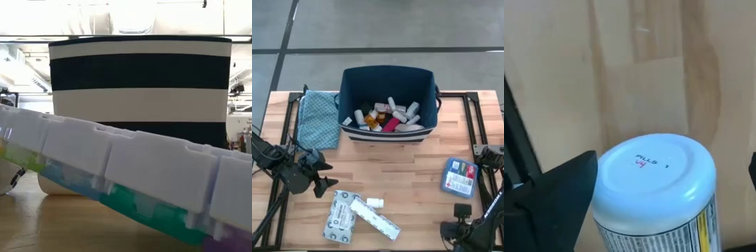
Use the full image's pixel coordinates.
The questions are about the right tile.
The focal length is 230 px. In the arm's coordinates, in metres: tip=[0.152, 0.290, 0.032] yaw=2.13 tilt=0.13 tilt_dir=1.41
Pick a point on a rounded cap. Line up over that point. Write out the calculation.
Rounded cap: pixel (656, 189)
Going straight down, the gripper lands at: (680, 164)
Offset right in the picture ≈ -0.013 m
Offset up in the picture ≈ -0.004 m
Picture right, in the arm's axes = (cos(yaw), sin(yaw)) = (cos(2.13), sin(2.13)) = (-0.531, 0.848)
Picture up, in the arm's axes = (-sin(yaw), cos(yaw)) = (-0.848, -0.531)
Move = offset right · picture right + offset up · picture up = -0.013 · (-0.531, 0.848) + (-0.004) · (-0.848, -0.531) = (0.010, -0.009) m
Target = tip + move = (0.152, 0.290) + (0.010, -0.009) = (0.162, 0.281) m
Length of the move = √(0.010² + (-0.009)²) = 0.013 m
Lined up to begin with (within 0.02 m)? 0.013 < 0.02, so yes
